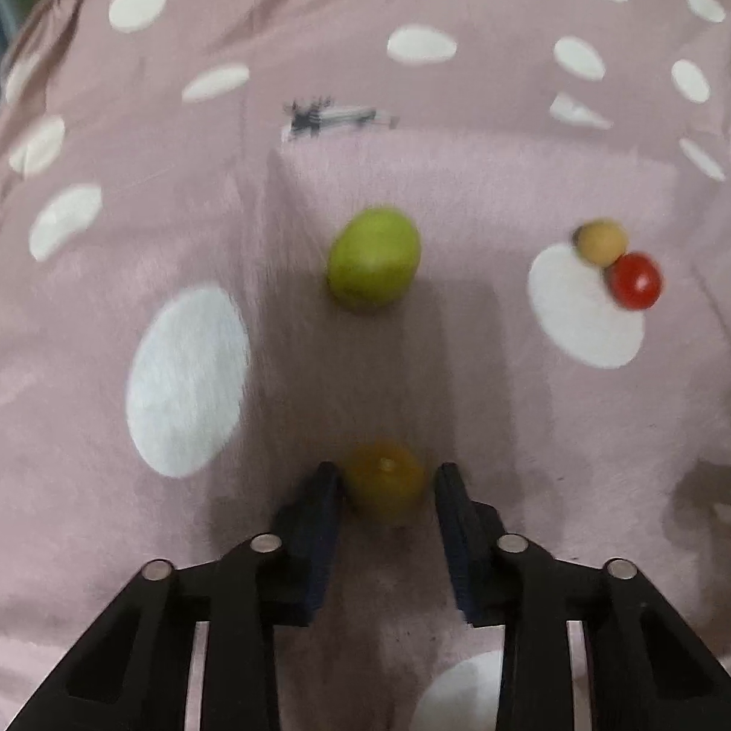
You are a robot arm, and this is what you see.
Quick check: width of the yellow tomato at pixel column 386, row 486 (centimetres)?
2.5 centimetres

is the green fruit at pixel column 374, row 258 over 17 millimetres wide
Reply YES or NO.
YES

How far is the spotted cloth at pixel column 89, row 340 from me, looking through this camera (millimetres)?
137 millimetres

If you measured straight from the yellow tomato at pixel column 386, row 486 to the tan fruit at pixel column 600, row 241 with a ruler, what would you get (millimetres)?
156 millimetres

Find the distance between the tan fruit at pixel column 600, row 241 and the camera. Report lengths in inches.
6.2 inches

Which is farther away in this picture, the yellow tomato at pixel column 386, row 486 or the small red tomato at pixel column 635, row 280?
The small red tomato

